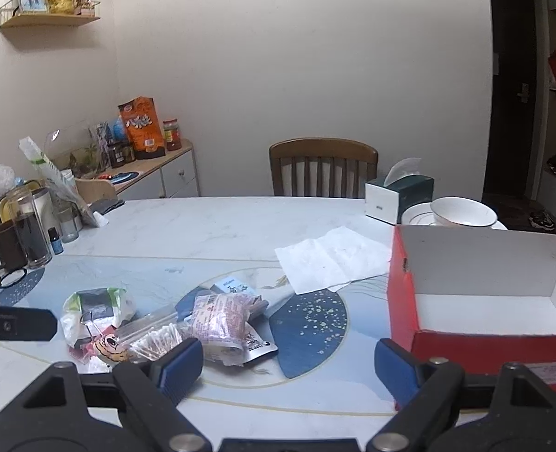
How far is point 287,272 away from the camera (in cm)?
54.5

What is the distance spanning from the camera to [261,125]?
1429 mm

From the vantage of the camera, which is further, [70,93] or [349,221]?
[70,93]

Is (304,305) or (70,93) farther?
(70,93)

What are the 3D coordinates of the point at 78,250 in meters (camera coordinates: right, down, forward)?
(-0.455, 0.045, 0.690)

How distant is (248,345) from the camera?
1.252 feet

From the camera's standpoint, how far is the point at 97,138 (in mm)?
1278

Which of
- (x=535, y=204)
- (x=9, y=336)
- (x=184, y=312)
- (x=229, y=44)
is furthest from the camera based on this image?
(x=535, y=204)

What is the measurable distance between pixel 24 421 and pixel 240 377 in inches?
13.08

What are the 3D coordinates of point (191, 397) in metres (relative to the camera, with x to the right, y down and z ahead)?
(-0.096, 0.182, 0.332)

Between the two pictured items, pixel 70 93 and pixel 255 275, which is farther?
pixel 70 93

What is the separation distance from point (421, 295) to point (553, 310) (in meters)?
0.221

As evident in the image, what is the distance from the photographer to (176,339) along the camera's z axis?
1.184ft

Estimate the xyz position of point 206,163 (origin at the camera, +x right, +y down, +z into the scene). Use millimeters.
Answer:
(-329, -291, 1548)

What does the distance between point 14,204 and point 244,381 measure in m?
0.615

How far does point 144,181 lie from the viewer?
44.88 inches

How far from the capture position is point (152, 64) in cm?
137.9

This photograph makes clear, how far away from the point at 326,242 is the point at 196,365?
522 mm

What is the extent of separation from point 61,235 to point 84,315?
1.451ft

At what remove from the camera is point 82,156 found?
1.109 m

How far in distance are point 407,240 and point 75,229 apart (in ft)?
2.447

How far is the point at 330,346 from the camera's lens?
39.1 cm

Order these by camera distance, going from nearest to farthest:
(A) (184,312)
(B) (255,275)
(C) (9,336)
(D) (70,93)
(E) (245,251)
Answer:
(C) (9,336)
(A) (184,312)
(B) (255,275)
(E) (245,251)
(D) (70,93)
